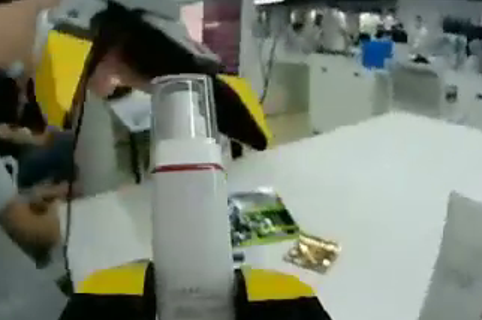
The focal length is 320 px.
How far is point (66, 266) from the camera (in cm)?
37.1
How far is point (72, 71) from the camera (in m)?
0.11
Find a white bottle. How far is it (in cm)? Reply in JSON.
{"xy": [192, 245], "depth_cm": 9.8}
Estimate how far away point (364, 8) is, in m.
4.48
